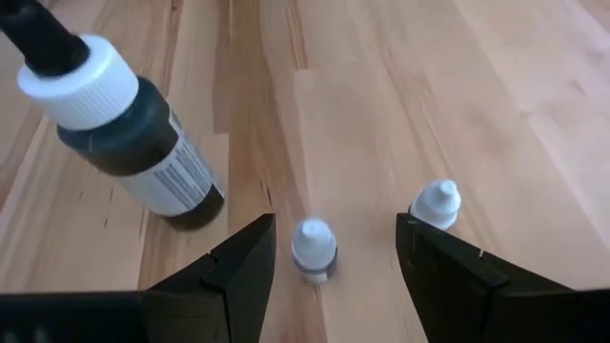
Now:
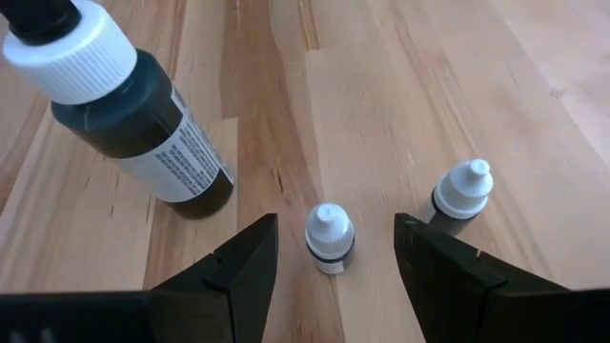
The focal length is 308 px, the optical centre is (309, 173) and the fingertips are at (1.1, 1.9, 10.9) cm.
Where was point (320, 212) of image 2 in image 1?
[306, 225]
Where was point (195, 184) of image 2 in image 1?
[189, 198]
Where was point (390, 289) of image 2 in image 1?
[371, 297]
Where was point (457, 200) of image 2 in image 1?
[430, 216]
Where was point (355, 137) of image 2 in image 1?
[341, 154]
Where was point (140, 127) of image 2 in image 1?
[140, 149]
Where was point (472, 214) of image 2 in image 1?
[443, 229]
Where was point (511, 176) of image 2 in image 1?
[481, 191]
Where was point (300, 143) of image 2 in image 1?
[289, 158]
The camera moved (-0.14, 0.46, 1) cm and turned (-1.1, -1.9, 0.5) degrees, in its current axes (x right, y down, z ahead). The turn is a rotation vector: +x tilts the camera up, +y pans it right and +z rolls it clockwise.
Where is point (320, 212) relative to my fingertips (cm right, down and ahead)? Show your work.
Same point in image 1: (306, 225)
Lens distortion: small
With the camera's turn undone = (306, 225) rotated by (1.1, 1.9, -0.5) degrees = (317, 219)
Shift in y = 219 - 212 = 7 px, too small to triangulate
Depth ≈ 9.7 cm
Right of the camera = (x - centre x) * depth / focal length = (320 - 309) * 9.7 / 308 = 0.3 cm
Down from the camera = (y - centre y) * depth / focal length = (212 - 173) * 9.7 / 308 = 1.2 cm
Offset = (right, down, depth) - fingertips = (0.3, 1.2, 9.7) - (1.1, 1.9, 10.9) = (-0.8, -0.7, -1.2) cm
Would closing now pinch that exact spot? yes
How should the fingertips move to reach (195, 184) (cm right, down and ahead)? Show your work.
Same point in image 1: (189, 198)
Lens distortion: small
With the camera's turn undone = (189, 198) rotated by (1.1, 1.9, -0.5) degrees = (201, 193)
Shift in y = 193 - 184 = 9 px, too small to triangulate
Depth ≈ 12.8 cm
Right of the camera = (x - centre x) * depth / focal length = (195 - 309) * 12.8 / 308 = -4.7 cm
Down from the camera = (y - centre y) * depth / focal length = (184 - 173) * 12.8 / 308 = 0.5 cm
Offset = (right, down, depth) - fingertips = (-4.7, 0.5, 12.8) - (1.1, 1.9, 10.9) = (-5.8, -1.4, 1.9) cm
Would closing now pinch that exact spot? no
